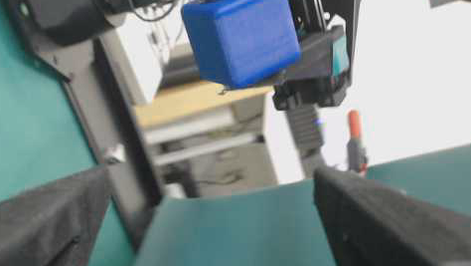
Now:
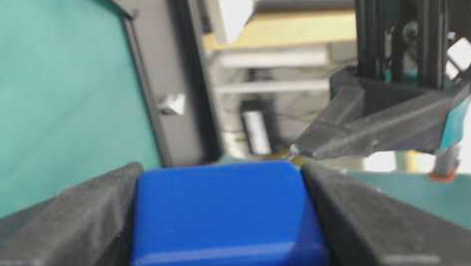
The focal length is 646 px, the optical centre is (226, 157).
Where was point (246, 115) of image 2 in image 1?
[168, 187]
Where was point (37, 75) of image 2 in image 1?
[2, 133]
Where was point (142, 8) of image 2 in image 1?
[76, 71]
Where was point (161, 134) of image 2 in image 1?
[111, 181]
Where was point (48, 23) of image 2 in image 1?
[3, 90]
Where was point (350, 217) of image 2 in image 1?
on the gripper
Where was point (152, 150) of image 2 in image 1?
hidden
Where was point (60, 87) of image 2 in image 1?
[22, 143]
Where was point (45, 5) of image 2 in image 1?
out of view
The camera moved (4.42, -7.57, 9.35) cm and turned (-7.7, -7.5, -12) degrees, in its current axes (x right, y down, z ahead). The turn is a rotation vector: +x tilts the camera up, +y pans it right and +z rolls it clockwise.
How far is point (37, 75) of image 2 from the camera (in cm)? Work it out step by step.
Same point in image 1: (2, 133)
Lens distortion: small
Without the rotation = (2, 133) rotated by (7.7, 7.5, 12) degrees = (108, 11)
Parallax in x = 108 - 37 = 71 px
Pixels from centre = 108 - 226 = -118 px
Depth = (focal length * move right - pixels from centre * move ahead) / parallax = (646 * 4.42 - (-118) * 9.35) / 71 = (2855.32 - (-1103.3)) / 71 = 3958.62 / 71 = 55.8 cm
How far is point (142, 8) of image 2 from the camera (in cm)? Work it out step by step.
Same point in image 1: (76, 71)
Lens distortion: small
Without the rotation = (76, 71) rotated by (7.7, 7.5, 12) degrees = (190, -38)
Parallax in x = 190 - 142 = 48 px
Pixels from centre = 190 - 226 = -36 px
Depth = (focal length * move right - pixels from centre * move ahead) / parallax = (646 * 4.42 - (-36) * 9.35) / 48 = (2855.32 - (-336.6)) / 48 = 3191.92 / 48 = 66.5 cm
